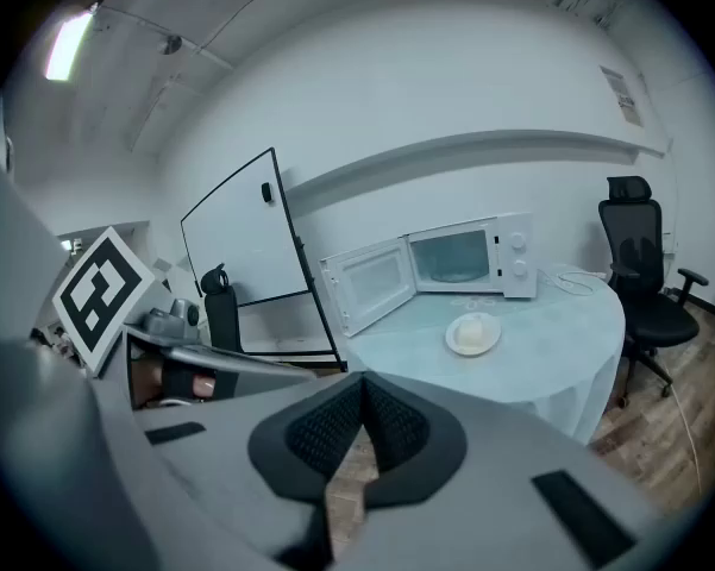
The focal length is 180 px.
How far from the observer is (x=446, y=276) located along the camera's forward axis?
678 millimetres

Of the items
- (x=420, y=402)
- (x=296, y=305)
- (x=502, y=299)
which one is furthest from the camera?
(x=296, y=305)

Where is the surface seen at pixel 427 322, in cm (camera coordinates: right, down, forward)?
(20.6, 11.1, 50.2)

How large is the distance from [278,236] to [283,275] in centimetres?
24.0

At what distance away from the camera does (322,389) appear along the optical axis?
82 millimetres

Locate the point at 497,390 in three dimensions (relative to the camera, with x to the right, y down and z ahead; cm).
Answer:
(22.6, 17.3, 22.2)

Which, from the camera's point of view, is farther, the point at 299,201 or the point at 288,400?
the point at 299,201

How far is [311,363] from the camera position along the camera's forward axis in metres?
1.497

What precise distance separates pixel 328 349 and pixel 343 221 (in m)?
1.039

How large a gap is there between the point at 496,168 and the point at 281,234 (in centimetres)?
136.0

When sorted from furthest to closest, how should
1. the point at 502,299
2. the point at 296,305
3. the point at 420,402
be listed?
the point at 296,305 → the point at 502,299 → the point at 420,402

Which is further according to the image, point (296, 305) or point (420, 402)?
point (296, 305)

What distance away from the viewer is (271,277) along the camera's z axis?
3.586ft

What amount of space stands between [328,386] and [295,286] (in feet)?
3.417

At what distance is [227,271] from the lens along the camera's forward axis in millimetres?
1210

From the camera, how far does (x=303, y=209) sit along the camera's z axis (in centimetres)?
121.3

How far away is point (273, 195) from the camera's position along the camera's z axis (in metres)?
0.927

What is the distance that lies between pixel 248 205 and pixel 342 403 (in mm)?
1286

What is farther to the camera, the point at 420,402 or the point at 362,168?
the point at 362,168

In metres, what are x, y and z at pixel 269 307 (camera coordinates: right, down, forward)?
(-0.816, 0.207, 1.568)

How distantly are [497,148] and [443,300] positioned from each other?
1.049 meters

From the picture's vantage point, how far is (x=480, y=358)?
30.5cm

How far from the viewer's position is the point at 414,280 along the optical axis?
2.306 feet
